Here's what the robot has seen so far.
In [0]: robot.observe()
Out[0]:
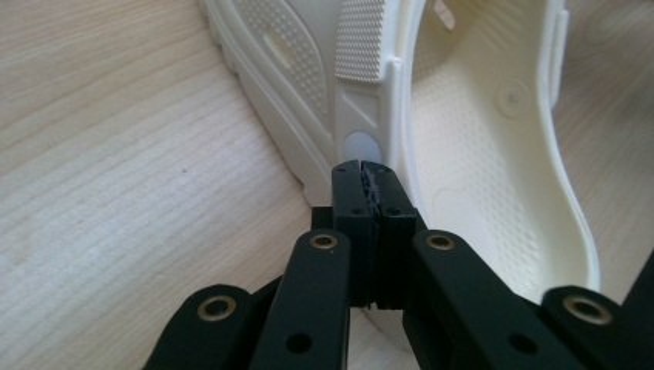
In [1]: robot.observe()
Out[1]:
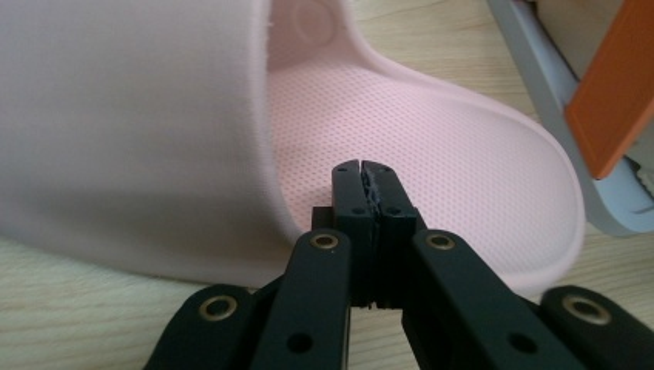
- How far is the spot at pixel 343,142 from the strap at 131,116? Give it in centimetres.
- 6.3 cm
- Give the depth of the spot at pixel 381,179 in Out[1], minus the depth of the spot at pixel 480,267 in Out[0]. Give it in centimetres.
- 3.0 cm
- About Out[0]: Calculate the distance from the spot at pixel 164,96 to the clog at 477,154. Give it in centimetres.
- 15.4 cm
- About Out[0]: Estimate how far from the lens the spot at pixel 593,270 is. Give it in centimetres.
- 14.5 cm
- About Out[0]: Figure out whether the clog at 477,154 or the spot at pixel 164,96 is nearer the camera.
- the spot at pixel 164,96
